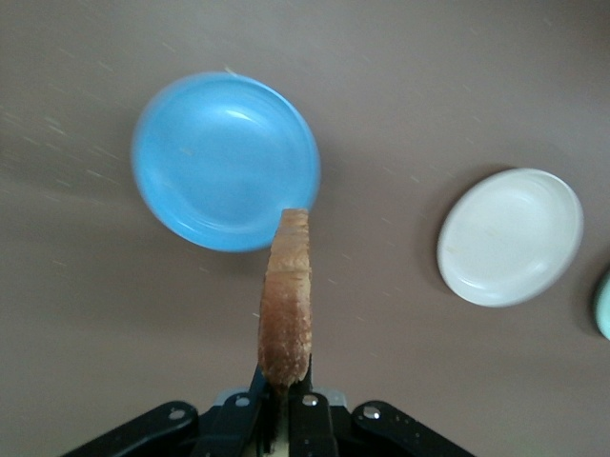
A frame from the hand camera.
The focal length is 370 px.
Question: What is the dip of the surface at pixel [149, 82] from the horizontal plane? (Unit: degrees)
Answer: 0

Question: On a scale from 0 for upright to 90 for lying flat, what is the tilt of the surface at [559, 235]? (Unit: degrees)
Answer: 66

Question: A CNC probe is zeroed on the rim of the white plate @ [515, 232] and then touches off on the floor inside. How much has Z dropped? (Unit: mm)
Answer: 15

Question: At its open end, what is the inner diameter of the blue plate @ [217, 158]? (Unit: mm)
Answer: 188

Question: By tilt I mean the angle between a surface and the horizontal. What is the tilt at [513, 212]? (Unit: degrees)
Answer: 0

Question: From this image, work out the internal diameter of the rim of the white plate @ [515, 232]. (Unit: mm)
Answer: 188

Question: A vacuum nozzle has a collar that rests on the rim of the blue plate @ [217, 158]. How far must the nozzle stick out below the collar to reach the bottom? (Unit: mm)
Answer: 17

